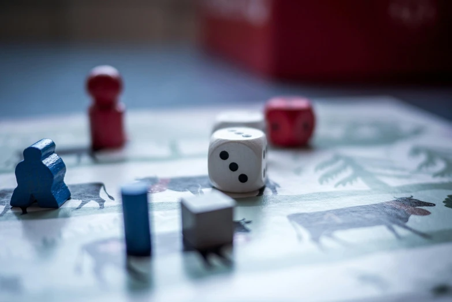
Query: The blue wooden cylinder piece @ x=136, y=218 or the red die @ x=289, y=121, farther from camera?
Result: red die
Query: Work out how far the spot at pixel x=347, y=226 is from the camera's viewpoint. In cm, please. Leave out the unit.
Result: 16.0
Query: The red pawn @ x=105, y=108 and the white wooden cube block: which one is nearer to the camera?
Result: white wooden cube block
